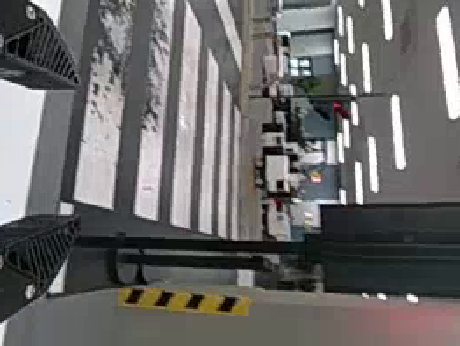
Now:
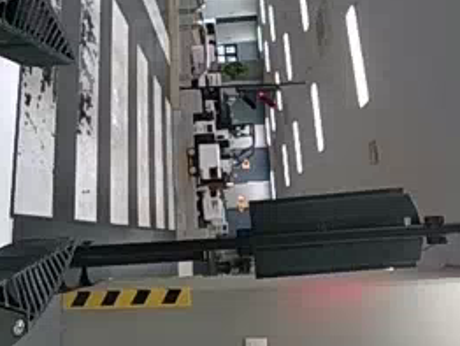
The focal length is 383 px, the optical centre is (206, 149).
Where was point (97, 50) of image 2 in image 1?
[168, 49]
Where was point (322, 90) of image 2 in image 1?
[404, 102]
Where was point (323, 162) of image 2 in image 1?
[404, 181]
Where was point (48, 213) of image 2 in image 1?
[108, 205]
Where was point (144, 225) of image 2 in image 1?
[206, 232]
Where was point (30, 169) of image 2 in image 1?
[94, 158]
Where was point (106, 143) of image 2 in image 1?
[171, 142]
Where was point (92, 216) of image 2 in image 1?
[152, 215]
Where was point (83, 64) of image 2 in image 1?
[153, 61]
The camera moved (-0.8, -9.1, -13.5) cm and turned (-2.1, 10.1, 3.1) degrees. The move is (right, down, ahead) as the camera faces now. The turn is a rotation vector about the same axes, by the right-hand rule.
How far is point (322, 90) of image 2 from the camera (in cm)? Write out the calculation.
Same point in image 1: (404, 102)
Lens distortion: small
With the camera's turn undone = (404, 102) rotated by (2.1, -10.1, -3.1) degrees = (323, 83)
Shift in y = 83 − 90 = -7 px, too small to triangulate
Estimated depth ≈ 670.8 cm
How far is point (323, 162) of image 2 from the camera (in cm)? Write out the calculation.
Same point in image 1: (404, 181)
Lens distortion: small
With the camera's turn undone = (404, 181) rotated by (2.1, -10.1, -3.1) degrees = (326, 157)
Shift in y = 157 − 162 = -5 px, too small to triangulate
Estimated depth ≈ 686.4 cm
